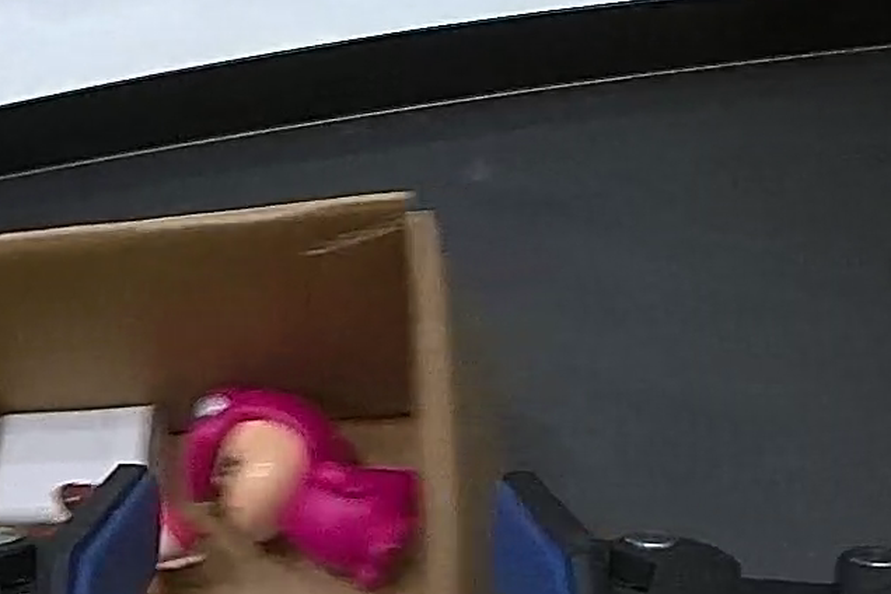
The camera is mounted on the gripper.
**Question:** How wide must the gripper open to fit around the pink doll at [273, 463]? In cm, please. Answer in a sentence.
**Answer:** Side to side, the width of the pink doll at [273, 463] is about 3.4 centimeters.

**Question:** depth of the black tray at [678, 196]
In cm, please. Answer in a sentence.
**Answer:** The camera is separated from the black tray at [678, 196] by 31.8 centimeters.

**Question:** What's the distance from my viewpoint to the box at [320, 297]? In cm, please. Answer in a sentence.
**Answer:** Relative to the camera, the box at [320, 297] sits at a depth of 23.9 centimeters.

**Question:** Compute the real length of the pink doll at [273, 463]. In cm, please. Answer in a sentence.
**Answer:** The maximum extent of the pink doll at [273, 463] is roughly 6.1 centimeters.

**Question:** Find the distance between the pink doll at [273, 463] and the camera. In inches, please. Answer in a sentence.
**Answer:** From the lens, the pink doll at [273, 463] is about 9.8 inches away.

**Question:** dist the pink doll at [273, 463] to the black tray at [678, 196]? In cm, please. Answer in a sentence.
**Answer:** Taking depth into account, the pink doll at [273, 463] and the black tray at [678, 196] are 15.8 centimeters apart.

